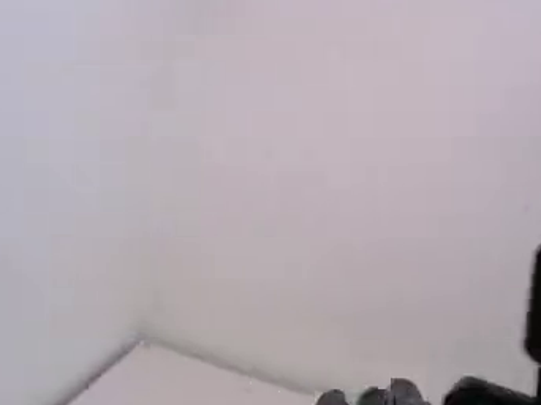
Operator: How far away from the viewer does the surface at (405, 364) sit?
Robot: Approximately 956 mm.
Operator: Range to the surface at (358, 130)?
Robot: Approximately 904 mm.
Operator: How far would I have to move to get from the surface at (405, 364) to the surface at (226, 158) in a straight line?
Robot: Approximately 426 mm.
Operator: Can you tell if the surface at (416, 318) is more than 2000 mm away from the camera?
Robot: No.
